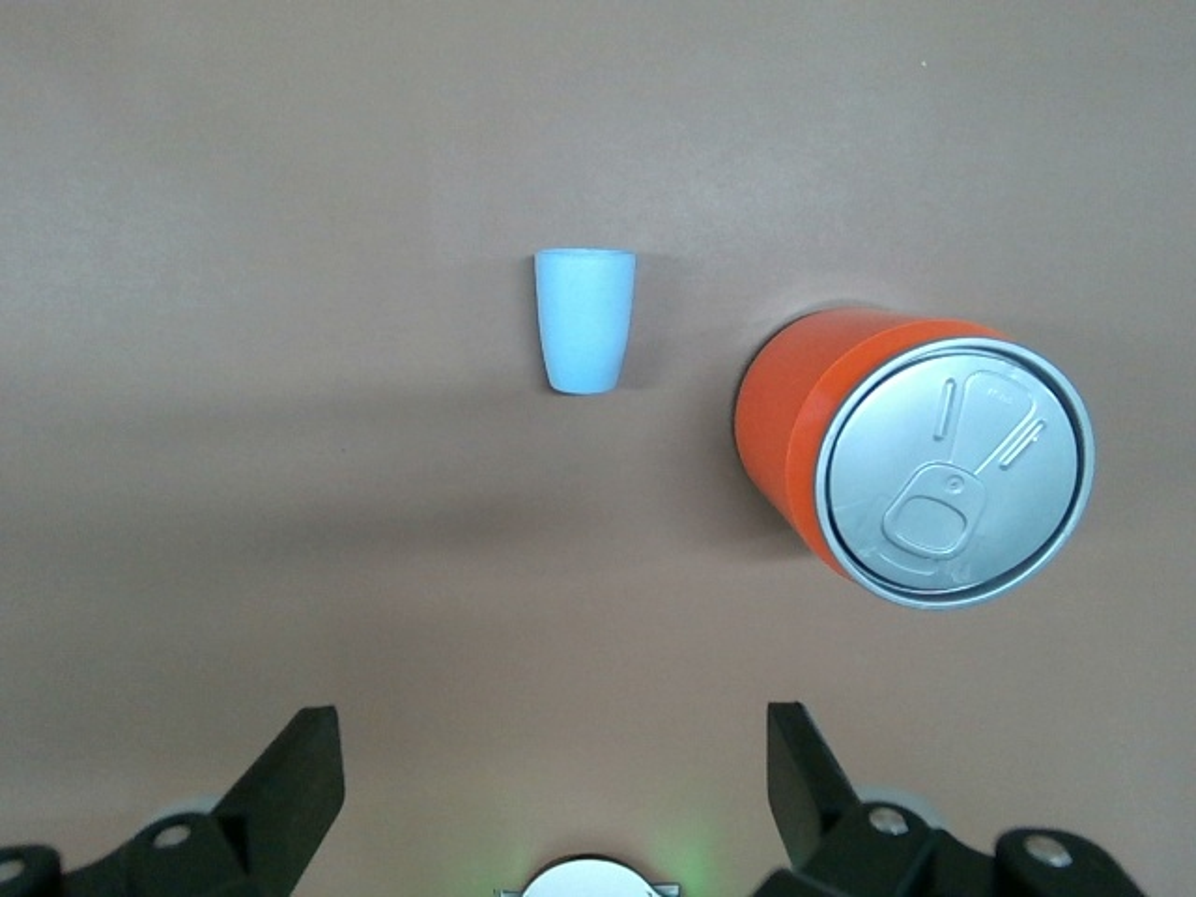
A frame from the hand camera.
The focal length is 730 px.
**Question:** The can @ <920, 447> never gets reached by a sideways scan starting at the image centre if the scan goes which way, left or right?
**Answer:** Left

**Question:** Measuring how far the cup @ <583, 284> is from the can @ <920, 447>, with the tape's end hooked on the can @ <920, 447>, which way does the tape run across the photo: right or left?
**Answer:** Left

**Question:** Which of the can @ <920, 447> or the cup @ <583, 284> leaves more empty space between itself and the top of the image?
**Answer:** The can

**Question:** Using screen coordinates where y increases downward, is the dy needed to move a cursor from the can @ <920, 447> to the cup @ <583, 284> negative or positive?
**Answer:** Negative

